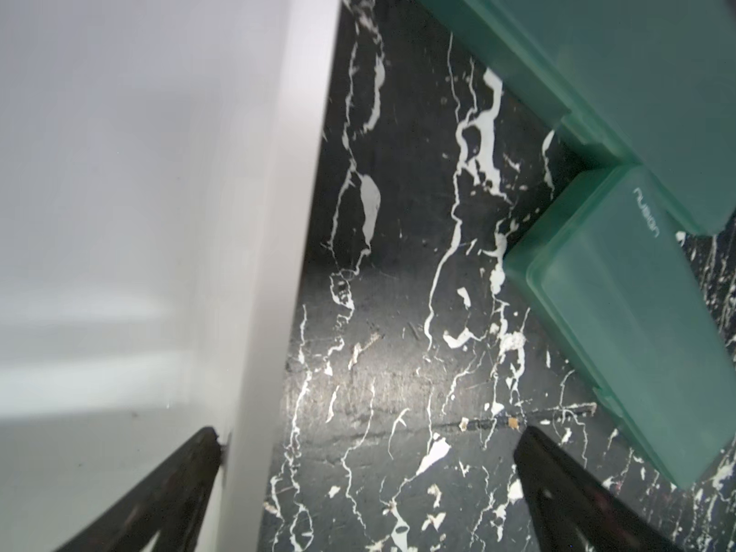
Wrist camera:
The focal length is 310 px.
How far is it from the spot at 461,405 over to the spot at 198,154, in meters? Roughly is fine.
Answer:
0.16 metres
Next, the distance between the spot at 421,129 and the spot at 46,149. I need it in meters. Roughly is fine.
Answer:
0.13 metres
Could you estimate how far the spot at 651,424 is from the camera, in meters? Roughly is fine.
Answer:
0.17 metres
